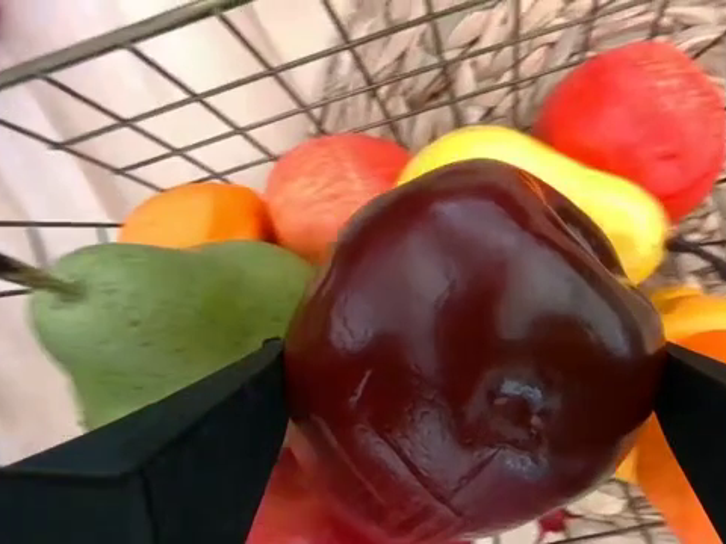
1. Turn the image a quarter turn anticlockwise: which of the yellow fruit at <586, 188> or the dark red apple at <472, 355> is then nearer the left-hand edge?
the yellow fruit
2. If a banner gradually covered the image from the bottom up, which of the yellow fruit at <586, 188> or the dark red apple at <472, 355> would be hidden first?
the dark red apple
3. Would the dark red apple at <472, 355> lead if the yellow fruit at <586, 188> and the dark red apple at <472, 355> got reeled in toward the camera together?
yes
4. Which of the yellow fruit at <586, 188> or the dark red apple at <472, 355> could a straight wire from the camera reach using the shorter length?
the dark red apple
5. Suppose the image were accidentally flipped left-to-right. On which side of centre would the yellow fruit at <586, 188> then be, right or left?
left
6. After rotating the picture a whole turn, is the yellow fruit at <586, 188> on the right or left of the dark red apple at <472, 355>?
right
